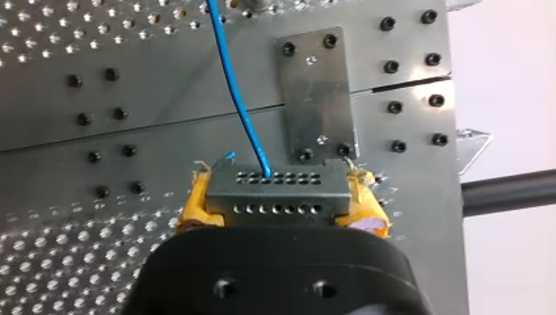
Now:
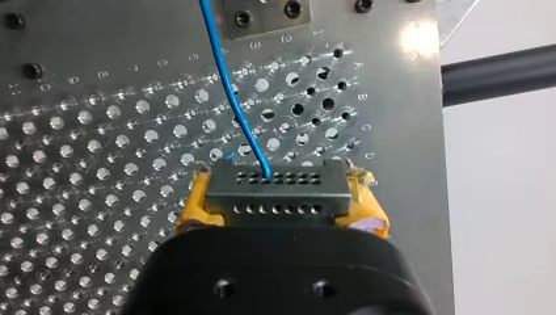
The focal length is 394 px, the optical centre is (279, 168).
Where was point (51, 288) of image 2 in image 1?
out of view
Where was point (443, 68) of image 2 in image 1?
[464, 186]
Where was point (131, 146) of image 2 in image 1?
hidden
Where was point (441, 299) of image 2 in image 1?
out of view
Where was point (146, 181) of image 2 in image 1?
hidden
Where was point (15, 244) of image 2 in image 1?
out of view
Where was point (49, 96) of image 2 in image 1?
[148, 206]
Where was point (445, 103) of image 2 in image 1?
[466, 214]
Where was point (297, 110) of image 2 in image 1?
hidden
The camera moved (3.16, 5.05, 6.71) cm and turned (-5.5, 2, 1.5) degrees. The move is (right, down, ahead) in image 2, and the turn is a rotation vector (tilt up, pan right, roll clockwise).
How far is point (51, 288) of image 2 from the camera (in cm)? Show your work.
Same point in image 1: out of view, so can't triangulate
Depth by eye: about 30.0 cm
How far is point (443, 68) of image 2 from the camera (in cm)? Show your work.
Same point in image 1: (464, 186)
Lens distortion: small
With the camera's turn undone = (464, 186) rotated by (5.5, -2, -1.5) degrees = (448, 144)
Disparity in y = 144 - 68 = 76 px
Pixels from centre = 144 - 168 = -24 px
Depth = (focal length * move down - pixels from centre * move ahead) / disparity = (394 * 5.05 - (-24) * 6.71) / 76 = (1989.7 - (-161.04)) / 76 = 2150.74 / 76 = 28.3 cm
